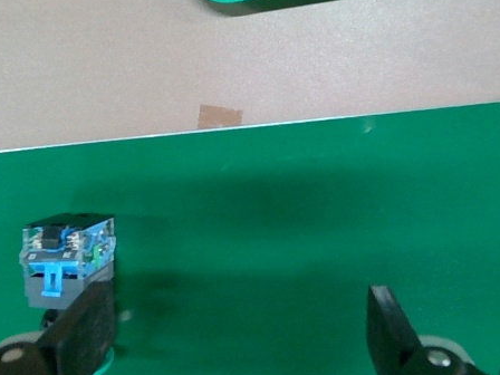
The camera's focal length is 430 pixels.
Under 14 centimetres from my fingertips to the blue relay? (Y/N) Y
